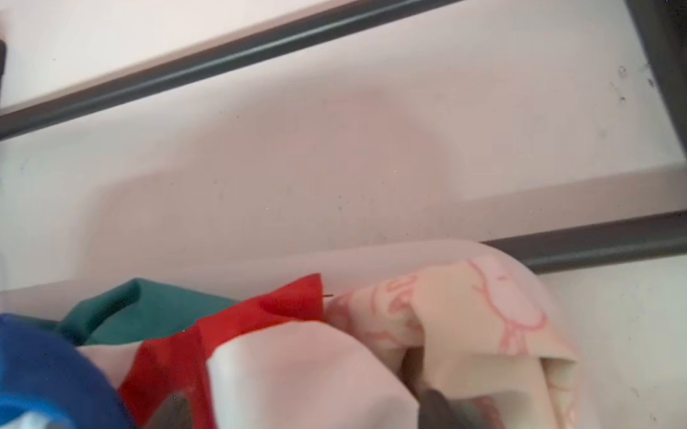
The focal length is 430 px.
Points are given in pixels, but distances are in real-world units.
The Euclidean distance from point [482, 117] to point [236, 24] measures 20.7 cm.
From point [207, 125] to point [622, 52] it is 28.0 cm.
The estimated depth of point [299, 152] from the camera is 30.4 cm.
Between point [236, 24] and point [137, 416], the more distant from the lens is point [236, 24].
